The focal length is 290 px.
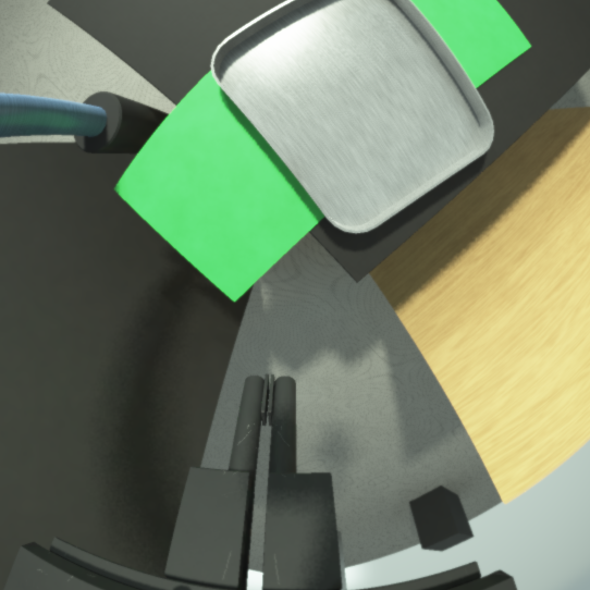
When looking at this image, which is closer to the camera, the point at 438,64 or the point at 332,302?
the point at 438,64

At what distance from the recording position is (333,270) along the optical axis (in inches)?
47.03

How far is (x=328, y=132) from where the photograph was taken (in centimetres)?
31.7

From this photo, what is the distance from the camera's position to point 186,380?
48.3 cm

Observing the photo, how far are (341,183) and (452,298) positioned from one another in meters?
0.50

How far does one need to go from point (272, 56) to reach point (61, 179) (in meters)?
0.59

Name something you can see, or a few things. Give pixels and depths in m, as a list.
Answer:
- tray [356, 100]: 0.299 m

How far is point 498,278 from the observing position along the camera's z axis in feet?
1.93

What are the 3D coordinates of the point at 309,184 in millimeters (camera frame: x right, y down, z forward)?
(18, -137, 344)

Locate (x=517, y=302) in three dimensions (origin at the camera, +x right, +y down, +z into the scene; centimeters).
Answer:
(47.6, 1.4, 49.7)

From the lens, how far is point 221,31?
0.850 ft

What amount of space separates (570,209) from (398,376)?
45.70 inches

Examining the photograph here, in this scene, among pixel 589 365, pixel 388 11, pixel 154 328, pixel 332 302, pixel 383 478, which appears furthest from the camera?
pixel 383 478

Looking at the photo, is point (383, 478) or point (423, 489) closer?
point (383, 478)

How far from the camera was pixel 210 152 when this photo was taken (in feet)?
1.08

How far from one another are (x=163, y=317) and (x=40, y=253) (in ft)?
0.91

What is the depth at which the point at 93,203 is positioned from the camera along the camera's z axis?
57.1 cm

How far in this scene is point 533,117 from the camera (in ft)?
0.94
